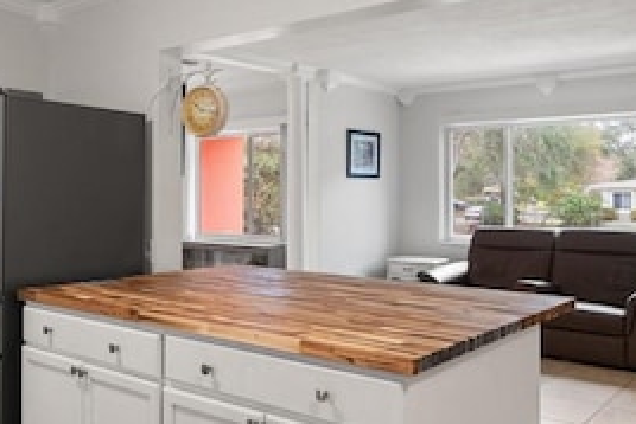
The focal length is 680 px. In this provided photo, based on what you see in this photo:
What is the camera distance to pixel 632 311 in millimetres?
5051

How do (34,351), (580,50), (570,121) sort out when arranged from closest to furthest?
(34,351)
(580,50)
(570,121)

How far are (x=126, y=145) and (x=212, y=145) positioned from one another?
4.31 metres

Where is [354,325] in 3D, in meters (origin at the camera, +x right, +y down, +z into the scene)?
(0.10, 0.32, 1.96)

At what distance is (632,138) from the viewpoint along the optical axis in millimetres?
6164

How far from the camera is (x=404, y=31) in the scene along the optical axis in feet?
15.4

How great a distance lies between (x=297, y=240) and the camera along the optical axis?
17.7 ft

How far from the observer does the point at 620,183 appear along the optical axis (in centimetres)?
627

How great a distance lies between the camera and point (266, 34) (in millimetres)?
2979

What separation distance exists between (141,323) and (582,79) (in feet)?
17.1

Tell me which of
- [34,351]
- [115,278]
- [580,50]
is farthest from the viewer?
[580,50]

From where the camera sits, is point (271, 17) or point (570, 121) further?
point (570, 121)

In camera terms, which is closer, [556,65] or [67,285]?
[67,285]

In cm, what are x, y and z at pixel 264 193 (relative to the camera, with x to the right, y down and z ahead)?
(-58, -21, 711)

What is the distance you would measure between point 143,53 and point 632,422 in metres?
3.41

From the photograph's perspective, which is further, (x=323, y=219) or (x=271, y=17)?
(x=323, y=219)

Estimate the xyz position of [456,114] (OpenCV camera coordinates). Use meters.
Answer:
(1.41, -1.00, 6.96)

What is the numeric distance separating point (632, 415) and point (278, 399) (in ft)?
10.0

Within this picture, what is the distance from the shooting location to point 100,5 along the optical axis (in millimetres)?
3680

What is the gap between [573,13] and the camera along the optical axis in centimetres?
420

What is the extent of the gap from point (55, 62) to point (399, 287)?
257 centimetres

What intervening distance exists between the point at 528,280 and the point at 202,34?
3990 mm

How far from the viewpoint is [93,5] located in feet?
12.2
